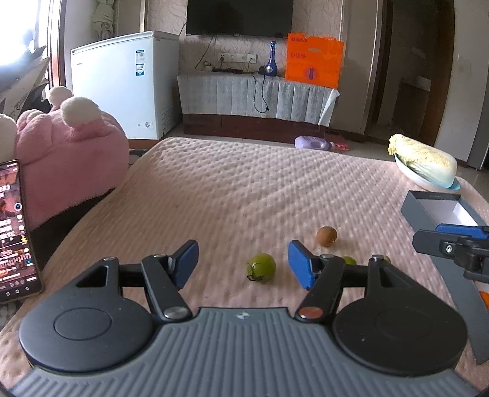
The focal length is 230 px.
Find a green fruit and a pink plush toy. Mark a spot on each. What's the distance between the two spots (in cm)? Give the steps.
Green fruit: pixel (261, 268), depth ≈ 20.4 cm
Pink plush toy: pixel (70, 152), depth ≈ 22.9 cm
Offset across the image ≈ 26.9 cm
Depth offset = 22.9 - 20.4 = 2.5 cm
Total distance = sqrt(offset across the image^2 + depth offset^2) = sqrt(26.9^2 + 2.5^2) = 27.0 cm
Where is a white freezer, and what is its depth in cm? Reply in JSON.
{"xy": [122, 82], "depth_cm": 136.6}
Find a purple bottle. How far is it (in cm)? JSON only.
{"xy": [312, 143], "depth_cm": 160.3}
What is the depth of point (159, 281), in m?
0.078
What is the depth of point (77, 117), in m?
0.227
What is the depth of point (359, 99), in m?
1.818
